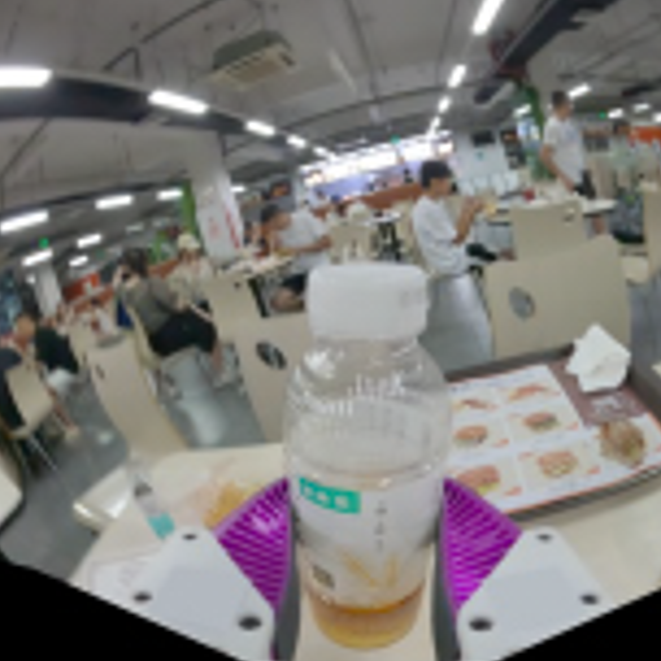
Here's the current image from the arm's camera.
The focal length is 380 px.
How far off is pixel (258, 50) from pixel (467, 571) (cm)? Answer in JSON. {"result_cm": 444.3}
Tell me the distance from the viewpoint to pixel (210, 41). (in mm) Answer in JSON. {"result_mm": 3492}
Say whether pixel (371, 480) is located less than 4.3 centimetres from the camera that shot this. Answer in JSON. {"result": false}
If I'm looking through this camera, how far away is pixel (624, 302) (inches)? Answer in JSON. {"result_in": 25.0}
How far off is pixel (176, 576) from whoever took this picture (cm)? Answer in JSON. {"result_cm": 7.6}
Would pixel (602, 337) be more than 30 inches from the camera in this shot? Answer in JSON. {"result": false}
